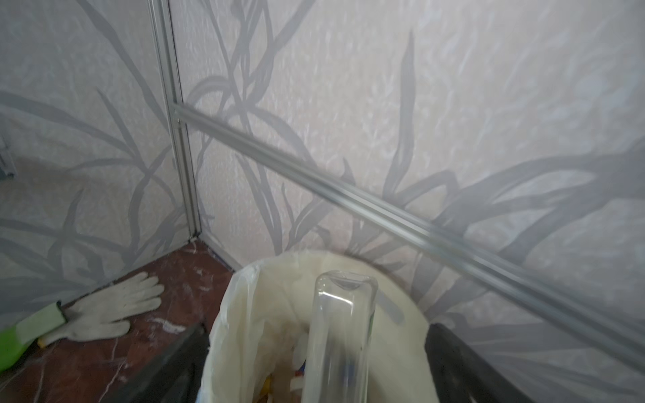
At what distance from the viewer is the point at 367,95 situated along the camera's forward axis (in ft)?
1.034

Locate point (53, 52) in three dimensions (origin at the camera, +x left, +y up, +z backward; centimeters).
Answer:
(49.2, 26.7, -42.8)

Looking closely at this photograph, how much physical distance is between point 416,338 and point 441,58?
0.321 metres

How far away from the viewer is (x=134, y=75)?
53.0cm

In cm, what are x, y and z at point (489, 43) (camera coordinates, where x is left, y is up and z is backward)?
(-17.4, 14.8, -22.4)

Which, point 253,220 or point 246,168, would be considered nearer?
point 246,168

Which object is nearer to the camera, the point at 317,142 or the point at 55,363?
the point at 317,142

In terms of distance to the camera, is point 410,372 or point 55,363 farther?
point 55,363

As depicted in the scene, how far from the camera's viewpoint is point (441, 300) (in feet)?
1.141

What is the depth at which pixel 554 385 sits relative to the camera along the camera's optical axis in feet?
0.954

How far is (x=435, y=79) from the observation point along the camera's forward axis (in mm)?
261

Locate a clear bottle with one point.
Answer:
[340,331]

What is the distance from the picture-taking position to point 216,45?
459mm

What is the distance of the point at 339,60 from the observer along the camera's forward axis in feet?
1.056

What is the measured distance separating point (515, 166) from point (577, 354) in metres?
0.224

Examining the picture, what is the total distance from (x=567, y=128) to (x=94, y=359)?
2.669 feet

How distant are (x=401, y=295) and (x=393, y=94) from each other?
25.8 centimetres

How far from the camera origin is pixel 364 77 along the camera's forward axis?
30.9cm
